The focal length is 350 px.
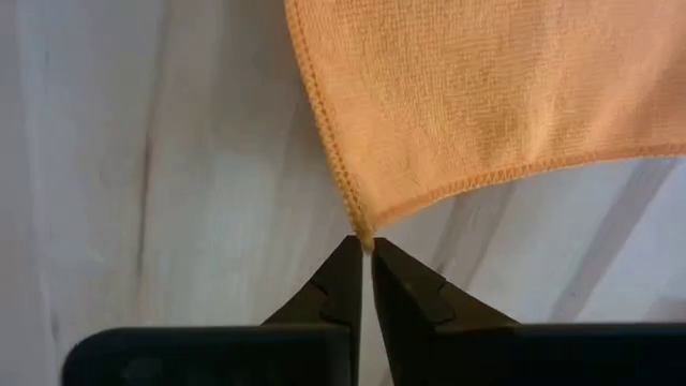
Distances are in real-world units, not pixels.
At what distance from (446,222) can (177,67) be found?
0.405 feet

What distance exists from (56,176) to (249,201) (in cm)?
7.1

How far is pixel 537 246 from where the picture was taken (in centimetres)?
16.7

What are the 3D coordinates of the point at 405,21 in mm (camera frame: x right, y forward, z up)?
(21, 115, 57)

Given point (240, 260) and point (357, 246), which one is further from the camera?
point (240, 260)

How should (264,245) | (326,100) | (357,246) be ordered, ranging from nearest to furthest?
(357,246), (326,100), (264,245)

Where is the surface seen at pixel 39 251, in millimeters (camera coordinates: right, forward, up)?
(-123, 140, -24)

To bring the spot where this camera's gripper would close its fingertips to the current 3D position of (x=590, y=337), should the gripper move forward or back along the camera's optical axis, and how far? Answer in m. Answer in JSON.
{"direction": "back", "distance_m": 0.074}

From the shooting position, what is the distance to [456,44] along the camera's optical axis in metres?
0.119

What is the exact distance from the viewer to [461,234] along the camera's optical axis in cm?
16.0

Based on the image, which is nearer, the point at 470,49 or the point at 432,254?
the point at 470,49

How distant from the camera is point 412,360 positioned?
0.231 feet

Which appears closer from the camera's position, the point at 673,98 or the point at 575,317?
the point at 673,98

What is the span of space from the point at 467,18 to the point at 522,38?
2.1 centimetres

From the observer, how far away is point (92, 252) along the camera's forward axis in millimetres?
143

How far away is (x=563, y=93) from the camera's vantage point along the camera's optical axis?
129 millimetres

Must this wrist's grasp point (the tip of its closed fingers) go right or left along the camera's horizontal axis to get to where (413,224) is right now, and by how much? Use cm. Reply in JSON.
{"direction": "right", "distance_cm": 2.1}

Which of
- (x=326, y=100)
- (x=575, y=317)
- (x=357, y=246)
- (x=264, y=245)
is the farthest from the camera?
(x=575, y=317)

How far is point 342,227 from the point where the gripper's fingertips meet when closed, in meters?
0.044

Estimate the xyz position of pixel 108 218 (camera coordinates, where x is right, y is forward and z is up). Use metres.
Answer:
(-0.093, 0.138, -0.010)

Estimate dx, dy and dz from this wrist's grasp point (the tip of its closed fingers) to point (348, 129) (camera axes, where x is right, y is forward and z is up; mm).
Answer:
(-8, 12, 41)

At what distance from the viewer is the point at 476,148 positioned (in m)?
0.132

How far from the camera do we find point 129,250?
14.4 centimetres

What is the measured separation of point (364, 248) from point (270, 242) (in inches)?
2.11

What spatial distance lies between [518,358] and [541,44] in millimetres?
120

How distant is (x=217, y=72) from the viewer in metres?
0.121

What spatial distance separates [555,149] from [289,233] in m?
0.113
